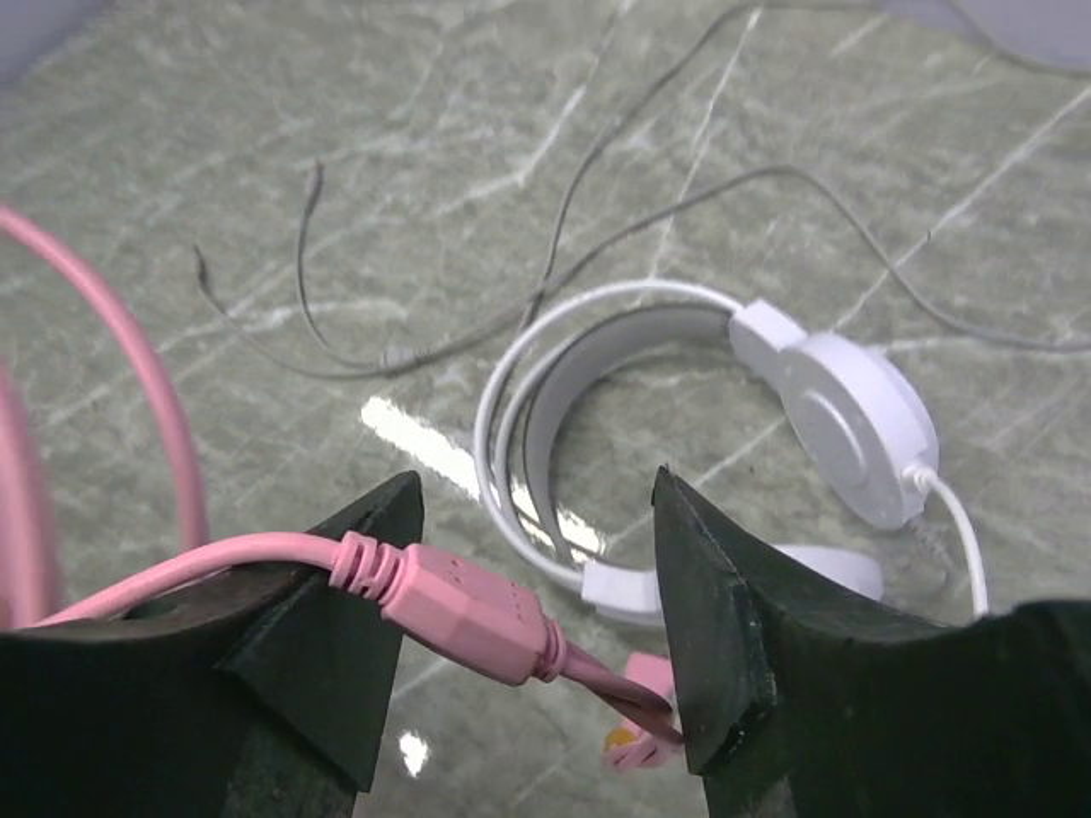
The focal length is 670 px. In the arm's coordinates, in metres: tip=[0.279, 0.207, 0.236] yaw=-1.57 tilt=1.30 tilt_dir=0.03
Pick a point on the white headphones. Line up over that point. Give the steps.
White headphones: pixel (865, 430)
Spot straight below the gripper: (600, 601)
Gap right in the image ≈ 0.119 m
Gap up in the image ≈ 0.066 m
Image right, in the arm's axes = (cos(yaw), sin(yaw)) = (cos(-1.57), sin(-1.57)) = (0.001, -1.000)
Image up, in the arm's axes = (-sin(yaw), cos(yaw)) = (1.000, 0.001)
Move = gap right * image right + gap up * image up = 0.119 * (0.001, -1.000) + 0.066 * (1.000, 0.001) = (0.066, -0.119) m
Target = tip + move = (0.279, 0.207) + (0.066, -0.119) = (0.345, 0.088) m
Length of the move = sqrt(0.066^2 + (-0.119)^2) = 0.136 m
Already lined up (within 0.02 m)? 0.136 >= 0.02, so no
